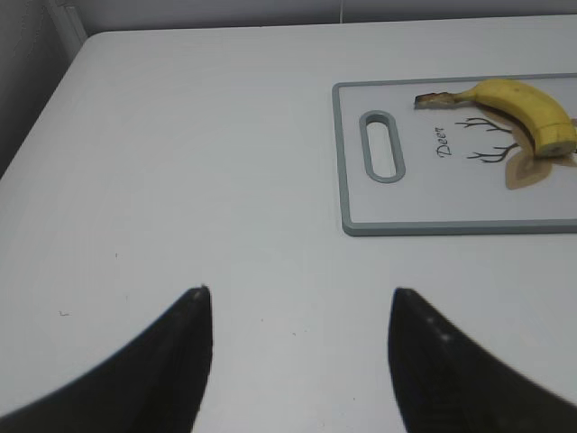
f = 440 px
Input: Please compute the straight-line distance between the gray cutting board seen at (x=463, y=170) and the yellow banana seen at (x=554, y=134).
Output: Approx. 3.5 in.
